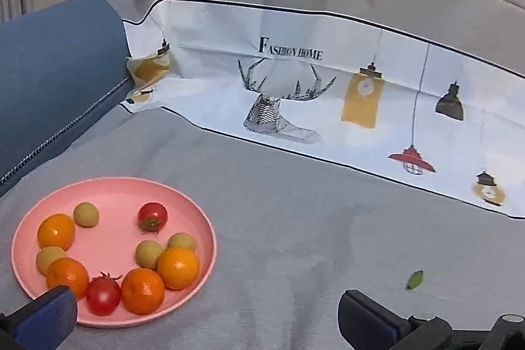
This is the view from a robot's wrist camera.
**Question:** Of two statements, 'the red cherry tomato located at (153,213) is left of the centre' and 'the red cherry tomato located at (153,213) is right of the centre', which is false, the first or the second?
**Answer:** The second

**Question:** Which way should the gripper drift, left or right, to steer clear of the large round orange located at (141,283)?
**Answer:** Right

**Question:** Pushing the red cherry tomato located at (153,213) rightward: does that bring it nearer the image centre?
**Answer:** Yes

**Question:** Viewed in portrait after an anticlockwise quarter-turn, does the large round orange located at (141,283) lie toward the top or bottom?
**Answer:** Bottom

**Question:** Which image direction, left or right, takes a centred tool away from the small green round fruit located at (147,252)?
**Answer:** Right

